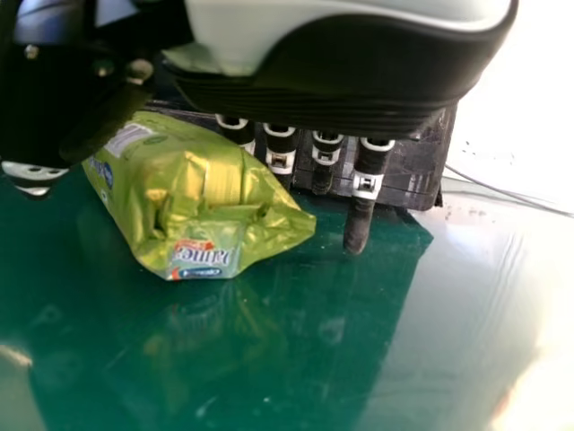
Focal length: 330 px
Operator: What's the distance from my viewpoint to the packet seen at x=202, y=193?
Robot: Maybe 0.092 metres.
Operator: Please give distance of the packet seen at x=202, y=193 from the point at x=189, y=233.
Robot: My estimate is 0.012 metres.
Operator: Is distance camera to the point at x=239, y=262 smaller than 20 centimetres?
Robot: Yes.
